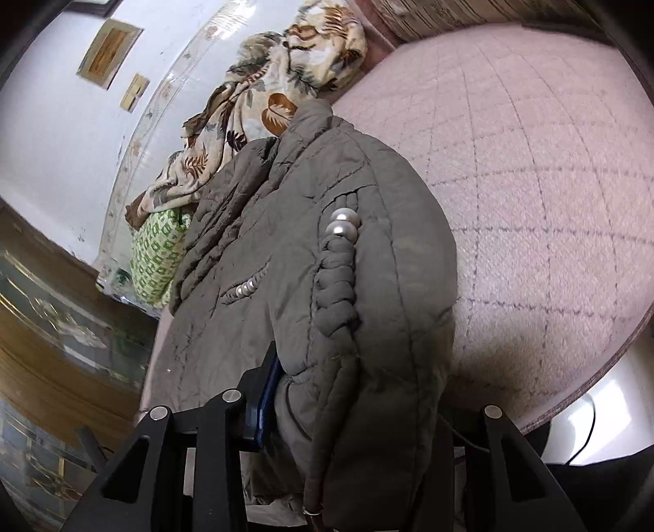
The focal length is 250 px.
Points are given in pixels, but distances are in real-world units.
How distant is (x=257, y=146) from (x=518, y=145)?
14.27 inches

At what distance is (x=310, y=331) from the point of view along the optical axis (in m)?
0.09

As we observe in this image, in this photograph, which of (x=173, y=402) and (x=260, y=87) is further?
(x=260, y=87)

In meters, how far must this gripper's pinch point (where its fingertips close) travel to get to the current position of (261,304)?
0.05

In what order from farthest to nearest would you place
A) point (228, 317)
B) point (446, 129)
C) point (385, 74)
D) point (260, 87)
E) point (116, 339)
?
1. point (116, 339)
2. point (260, 87)
3. point (385, 74)
4. point (228, 317)
5. point (446, 129)

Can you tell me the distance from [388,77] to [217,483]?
19.77 inches

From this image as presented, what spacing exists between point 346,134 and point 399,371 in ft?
0.60

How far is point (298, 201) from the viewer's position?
193 millimetres

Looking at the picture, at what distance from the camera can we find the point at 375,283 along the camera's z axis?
0.09 meters

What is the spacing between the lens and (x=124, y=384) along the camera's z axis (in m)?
0.93

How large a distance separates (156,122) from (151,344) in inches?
45.65

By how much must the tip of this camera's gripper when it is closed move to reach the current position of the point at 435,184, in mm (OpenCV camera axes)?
(66, -95, 2)

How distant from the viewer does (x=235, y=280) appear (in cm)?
22.7

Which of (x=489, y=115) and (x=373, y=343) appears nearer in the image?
(x=373, y=343)

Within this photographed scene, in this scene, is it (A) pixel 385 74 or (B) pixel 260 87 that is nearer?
(A) pixel 385 74

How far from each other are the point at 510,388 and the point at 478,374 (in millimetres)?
15

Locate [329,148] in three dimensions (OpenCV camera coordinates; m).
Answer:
(0.005, -0.110, 0.186)

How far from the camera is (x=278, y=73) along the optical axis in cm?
49.4

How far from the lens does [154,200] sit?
68.4 cm

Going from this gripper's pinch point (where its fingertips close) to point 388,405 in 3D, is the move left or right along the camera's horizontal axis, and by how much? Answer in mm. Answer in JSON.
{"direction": "right", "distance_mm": 17}

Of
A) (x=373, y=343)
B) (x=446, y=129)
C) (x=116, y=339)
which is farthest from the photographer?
(x=116, y=339)

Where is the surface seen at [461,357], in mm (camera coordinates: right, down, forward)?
(56, 30, 88)

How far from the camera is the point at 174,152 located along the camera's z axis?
2.758 ft

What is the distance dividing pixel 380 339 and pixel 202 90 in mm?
1103

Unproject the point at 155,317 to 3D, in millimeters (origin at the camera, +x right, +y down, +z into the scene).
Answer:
(-938, 197, 1175)

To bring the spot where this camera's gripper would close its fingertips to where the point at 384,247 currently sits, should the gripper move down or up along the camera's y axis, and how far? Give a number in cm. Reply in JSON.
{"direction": "up", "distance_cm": 5.1}

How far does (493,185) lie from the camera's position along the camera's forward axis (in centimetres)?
9.8
